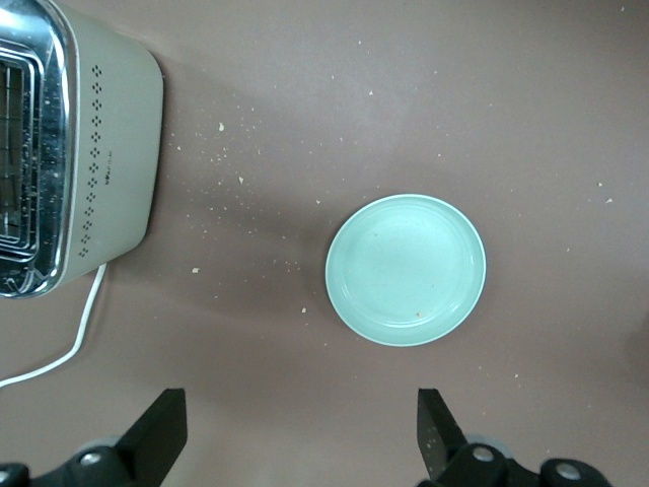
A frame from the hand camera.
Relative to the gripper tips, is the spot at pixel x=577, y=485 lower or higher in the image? lower
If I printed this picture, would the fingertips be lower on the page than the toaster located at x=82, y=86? yes
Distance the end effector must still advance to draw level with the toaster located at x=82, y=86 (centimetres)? about 15.3 centimetres
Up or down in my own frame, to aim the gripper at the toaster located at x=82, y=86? up
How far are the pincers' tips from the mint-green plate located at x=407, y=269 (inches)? about 14.3 inches
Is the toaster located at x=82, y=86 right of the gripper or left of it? left
